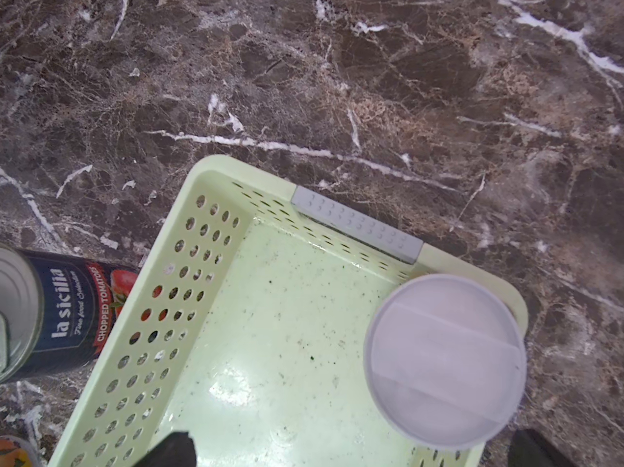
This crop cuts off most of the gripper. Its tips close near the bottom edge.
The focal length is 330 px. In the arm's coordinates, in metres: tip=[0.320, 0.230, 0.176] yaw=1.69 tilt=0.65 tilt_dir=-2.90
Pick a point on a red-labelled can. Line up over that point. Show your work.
Red-labelled can: at (57, 312)
Going straight down, the gripper lands at: (367, 375)
Error right in the picture ≈ -0.168 m
Error up in the picture ≈ 0.040 m
Picture right, in the arm's axes = (cos(yaw), sin(yaw)) = (cos(1.69), sin(1.69)) = (-0.119, 0.993)
Picture up, in the arm's axes = (-sin(yaw), cos(yaw)) = (-0.993, -0.119)
Move = error right × picture right + error up × picture up = -0.168 × (-0.119, 0.993) + 0.040 × (-0.993, -0.119) = (-0.020, -0.172) m
Target = tip + move = (0.320, 0.230) + (-0.020, -0.172) = (0.300, 0.058) m
Distance to move = √((-0.020)² + (-0.172)²) = 0.173 m
Lined up to begin with (within 0.02 m)? 0.173 ≥ 0.02, so no
